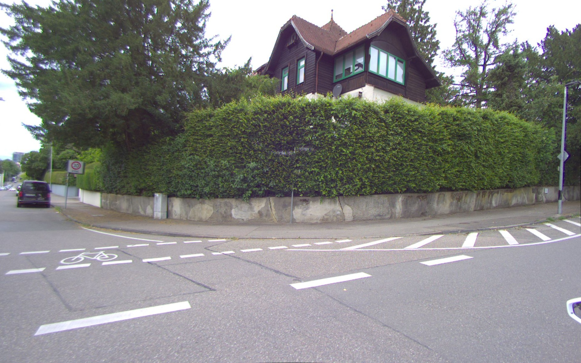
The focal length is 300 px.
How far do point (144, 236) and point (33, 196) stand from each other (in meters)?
17.0

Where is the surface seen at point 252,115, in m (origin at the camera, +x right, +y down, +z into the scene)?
(-1.61, -2.64, 11.97)

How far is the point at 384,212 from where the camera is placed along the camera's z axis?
488 inches

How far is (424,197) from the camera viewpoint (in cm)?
1316

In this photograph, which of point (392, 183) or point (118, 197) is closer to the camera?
point (392, 183)

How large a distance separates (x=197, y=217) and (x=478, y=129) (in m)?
13.5

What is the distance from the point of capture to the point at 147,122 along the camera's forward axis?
44.2ft

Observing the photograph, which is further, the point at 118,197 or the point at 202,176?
the point at 118,197

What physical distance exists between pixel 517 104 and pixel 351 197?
44.2ft

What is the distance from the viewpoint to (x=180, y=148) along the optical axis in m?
13.3

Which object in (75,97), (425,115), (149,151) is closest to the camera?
(75,97)

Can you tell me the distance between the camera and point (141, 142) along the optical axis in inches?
662

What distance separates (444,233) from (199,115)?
10586 mm

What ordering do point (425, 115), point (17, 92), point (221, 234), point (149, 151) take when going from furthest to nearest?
1. point (17, 92)
2. point (149, 151)
3. point (425, 115)
4. point (221, 234)

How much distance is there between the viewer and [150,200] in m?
15.2

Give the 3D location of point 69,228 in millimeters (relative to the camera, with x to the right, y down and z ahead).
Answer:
(-8396, 1609, 11220)

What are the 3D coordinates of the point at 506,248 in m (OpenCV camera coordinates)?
(5.26, 1.53, 7.34)

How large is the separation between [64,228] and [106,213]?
563 cm

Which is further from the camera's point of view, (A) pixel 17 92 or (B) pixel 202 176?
(A) pixel 17 92

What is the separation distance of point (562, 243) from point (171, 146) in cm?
1426

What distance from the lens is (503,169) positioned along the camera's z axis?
52.4ft

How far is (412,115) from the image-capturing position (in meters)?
12.2

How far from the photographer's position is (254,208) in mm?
12307
